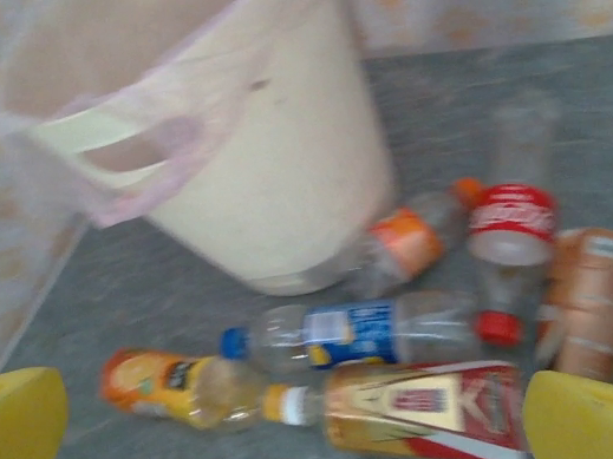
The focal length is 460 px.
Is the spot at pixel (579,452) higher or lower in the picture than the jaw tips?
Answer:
lower
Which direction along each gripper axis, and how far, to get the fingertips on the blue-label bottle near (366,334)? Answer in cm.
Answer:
6 centimeters to the right, 18 centimeters down and 23 centimeters forward
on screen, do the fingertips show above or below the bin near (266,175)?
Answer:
below
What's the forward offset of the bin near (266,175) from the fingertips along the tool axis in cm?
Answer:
~23 centimeters
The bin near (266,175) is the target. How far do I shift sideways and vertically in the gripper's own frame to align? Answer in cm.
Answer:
2 centimeters to the left and 4 centimeters down
